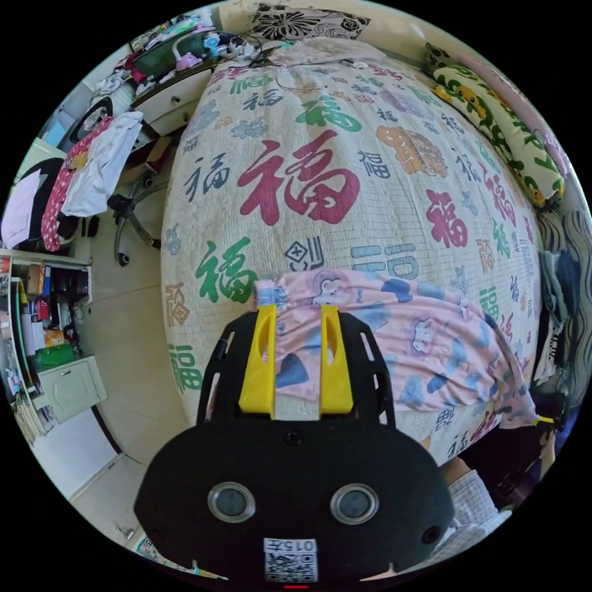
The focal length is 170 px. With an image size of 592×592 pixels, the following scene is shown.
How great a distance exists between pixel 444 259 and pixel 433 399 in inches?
9.76

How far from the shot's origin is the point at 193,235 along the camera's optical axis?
23.2cm

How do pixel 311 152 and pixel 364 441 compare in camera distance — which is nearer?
pixel 364 441

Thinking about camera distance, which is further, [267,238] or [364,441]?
[267,238]

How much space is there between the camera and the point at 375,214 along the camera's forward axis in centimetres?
22.0

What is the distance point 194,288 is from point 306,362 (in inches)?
7.65

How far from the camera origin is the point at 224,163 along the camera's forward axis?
22.9cm

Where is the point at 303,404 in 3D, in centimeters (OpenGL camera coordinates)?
(0.9, -14.5, -22.4)

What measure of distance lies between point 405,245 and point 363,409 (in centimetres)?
24.9

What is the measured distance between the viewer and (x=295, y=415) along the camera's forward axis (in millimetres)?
222

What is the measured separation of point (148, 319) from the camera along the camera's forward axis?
64.7 cm

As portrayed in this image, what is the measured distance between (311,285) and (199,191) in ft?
0.82

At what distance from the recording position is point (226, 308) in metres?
0.23

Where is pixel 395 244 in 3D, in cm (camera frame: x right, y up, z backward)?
(14.4, 8.6, -22.4)

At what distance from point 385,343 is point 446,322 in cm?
12.7

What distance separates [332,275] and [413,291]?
0.418 feet

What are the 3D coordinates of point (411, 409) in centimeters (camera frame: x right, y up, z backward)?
(19.8, -18.7, -22.9)

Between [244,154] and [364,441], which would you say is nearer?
[364,441]

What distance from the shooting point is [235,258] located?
0.23 m

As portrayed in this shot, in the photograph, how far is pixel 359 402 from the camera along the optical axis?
6.1cm

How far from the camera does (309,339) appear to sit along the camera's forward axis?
225mm
